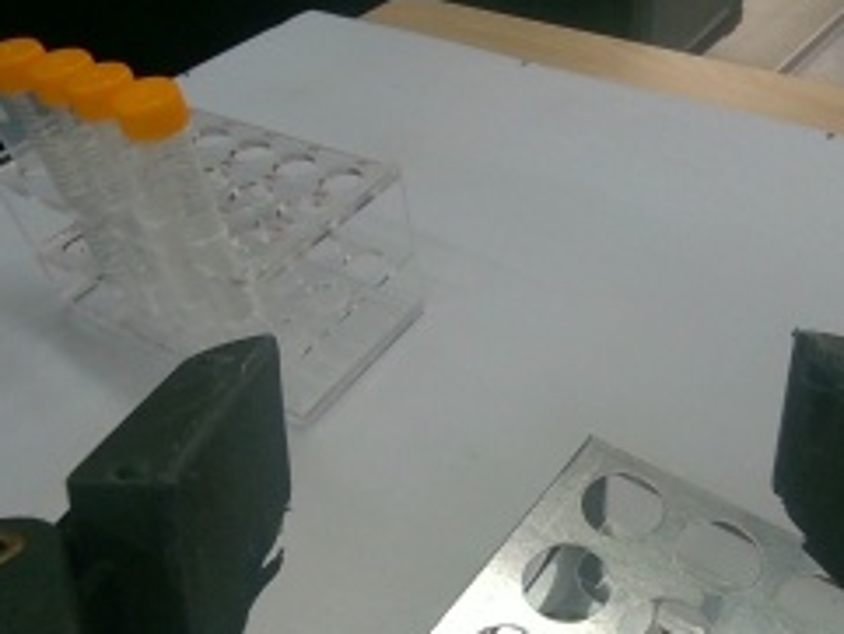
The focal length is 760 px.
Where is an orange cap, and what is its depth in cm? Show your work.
Position in the image: (152, 110)
Edge pixels: (119, 125), (179, 95)
Size in pixels = √((179 − 119)² + (125 − 95)²) = 67 px
True size ≈ 2.0 cm
Depth = focal length × true size ÷ size in pixels = 760 × 2.0 ÷ 67 = 22.7 cm
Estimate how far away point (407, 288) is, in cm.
32.6
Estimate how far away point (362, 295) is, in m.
0.299
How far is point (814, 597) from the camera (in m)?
0.154
